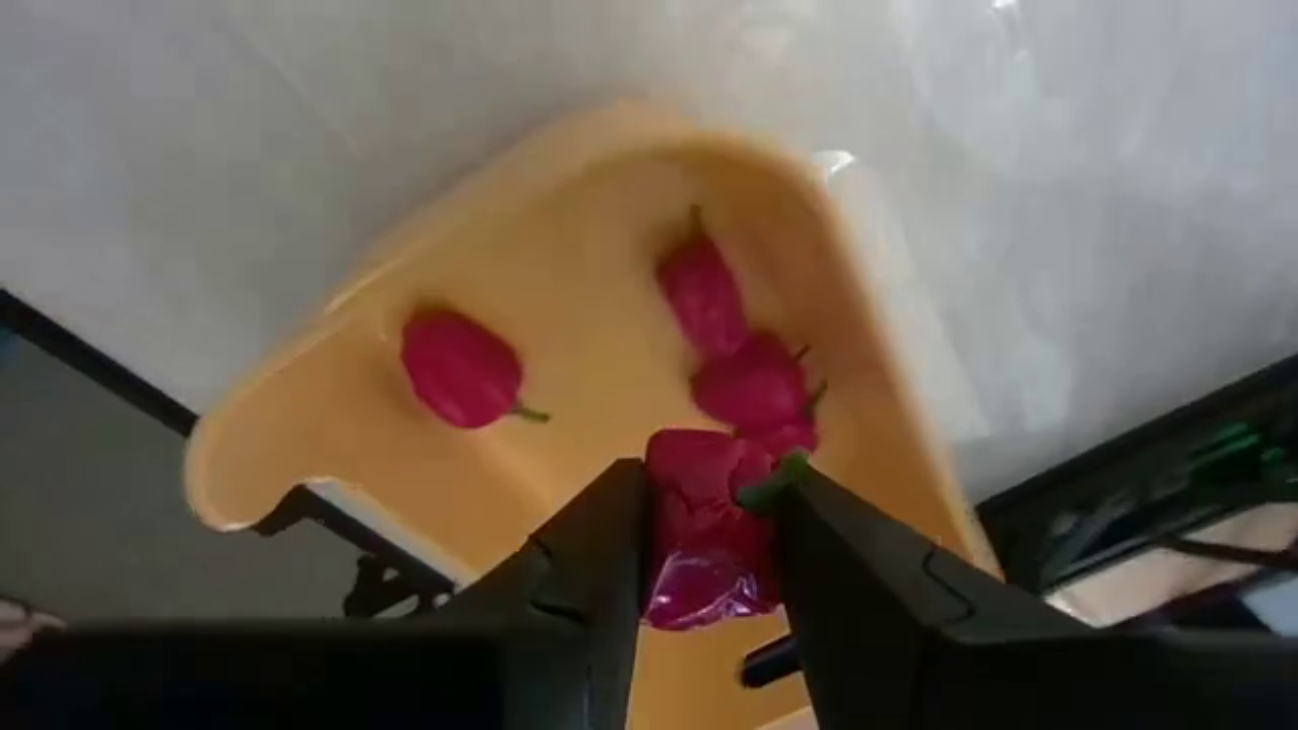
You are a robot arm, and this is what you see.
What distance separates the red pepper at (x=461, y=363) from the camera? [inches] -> Approximately 7.9 in
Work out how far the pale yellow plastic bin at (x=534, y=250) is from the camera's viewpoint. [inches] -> Approximately 8.0 in
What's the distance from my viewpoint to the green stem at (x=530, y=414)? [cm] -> Approximately 23.8 cm
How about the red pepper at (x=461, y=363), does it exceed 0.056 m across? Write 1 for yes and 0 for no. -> 0
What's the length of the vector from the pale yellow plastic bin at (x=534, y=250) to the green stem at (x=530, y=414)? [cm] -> Approximately 6.4 cm
